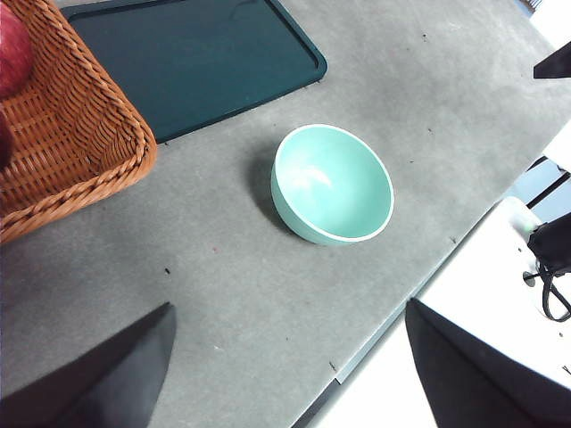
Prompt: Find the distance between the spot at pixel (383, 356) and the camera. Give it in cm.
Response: Roughly 36.9 centimetres.

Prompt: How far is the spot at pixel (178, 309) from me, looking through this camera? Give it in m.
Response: Around 0.316 metres.

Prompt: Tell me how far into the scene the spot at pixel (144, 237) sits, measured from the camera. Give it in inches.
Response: I'd estimate 12.9 inches.

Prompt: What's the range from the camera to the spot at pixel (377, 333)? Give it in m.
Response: Maybe 0.383 metres.

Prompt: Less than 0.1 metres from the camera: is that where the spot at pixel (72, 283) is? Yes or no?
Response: No.

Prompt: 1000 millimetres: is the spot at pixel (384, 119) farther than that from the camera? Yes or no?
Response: No.

